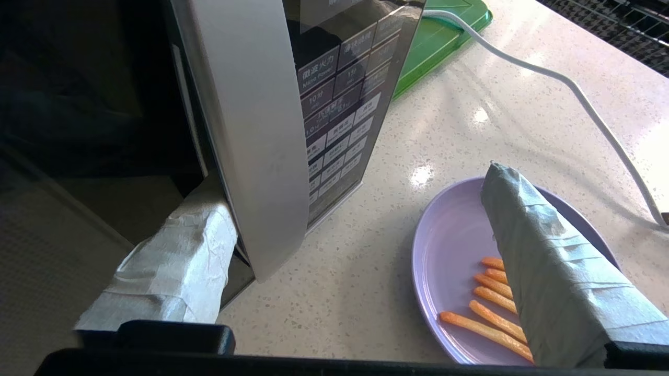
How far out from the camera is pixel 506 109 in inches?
15.64

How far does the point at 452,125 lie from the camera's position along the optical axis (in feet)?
1.234

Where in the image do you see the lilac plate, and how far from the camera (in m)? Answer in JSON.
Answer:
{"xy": [450, 246], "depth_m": 0.310}

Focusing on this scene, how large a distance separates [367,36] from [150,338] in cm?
12.8

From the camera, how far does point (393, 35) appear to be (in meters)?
0.153

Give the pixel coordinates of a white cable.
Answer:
(597, 118)

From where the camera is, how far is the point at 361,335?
271mm

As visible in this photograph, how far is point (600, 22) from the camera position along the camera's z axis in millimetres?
734

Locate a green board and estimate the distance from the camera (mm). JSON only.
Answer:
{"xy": [445, 36], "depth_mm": 405}

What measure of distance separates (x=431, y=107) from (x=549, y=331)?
1.087ft

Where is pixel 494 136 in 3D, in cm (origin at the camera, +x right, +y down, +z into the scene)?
(17.9, -6.0, 37.8)

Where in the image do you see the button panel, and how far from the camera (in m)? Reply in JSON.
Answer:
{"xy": [339, 104], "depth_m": 0.159}

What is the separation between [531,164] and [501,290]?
0.506 ft

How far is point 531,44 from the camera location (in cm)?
45.1

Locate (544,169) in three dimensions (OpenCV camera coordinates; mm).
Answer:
(230, -22, 367)

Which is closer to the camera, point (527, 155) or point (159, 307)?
point (159, 307)

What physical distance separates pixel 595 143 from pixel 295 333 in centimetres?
39.9

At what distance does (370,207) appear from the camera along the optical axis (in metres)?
0.319

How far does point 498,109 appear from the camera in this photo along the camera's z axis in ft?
1.298

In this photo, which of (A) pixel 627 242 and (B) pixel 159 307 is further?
(A) pixel 627 242
